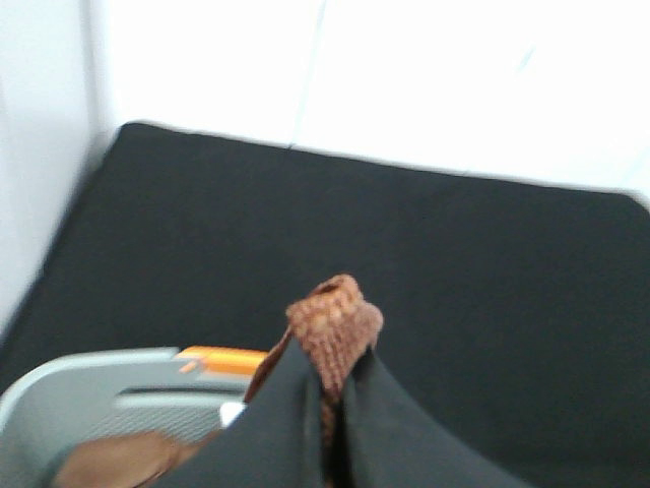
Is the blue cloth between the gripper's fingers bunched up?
It's bunched up, but it's brown, not blue.
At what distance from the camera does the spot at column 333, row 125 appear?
41.1 inches
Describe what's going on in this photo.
A dark gripper is holding a bunched brown cloth over a black surface. At the lower left is a light grey basket with an orange item at its rim and something brown inside. The background beyond the black surface is bright white.
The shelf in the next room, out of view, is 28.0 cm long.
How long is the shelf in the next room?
The shelf in the next room is 28.0 cm long.
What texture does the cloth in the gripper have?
A bumpy, waffle-like weave.
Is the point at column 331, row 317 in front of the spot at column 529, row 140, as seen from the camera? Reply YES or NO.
YES
